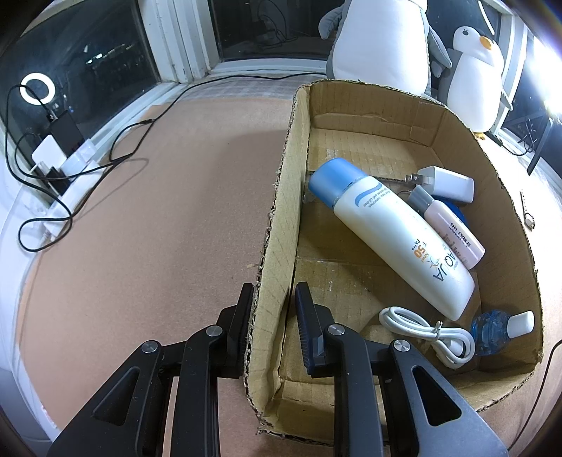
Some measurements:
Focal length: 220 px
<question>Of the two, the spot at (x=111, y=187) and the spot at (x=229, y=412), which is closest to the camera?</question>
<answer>Should be the spot at (x=229, y=412).</answer>
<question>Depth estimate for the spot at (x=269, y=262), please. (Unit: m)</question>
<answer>0.087 meters or so.</answer>
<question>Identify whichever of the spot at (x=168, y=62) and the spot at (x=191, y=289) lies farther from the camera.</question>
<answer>The spot at (x=168, y=62) lies farther out.</answer>
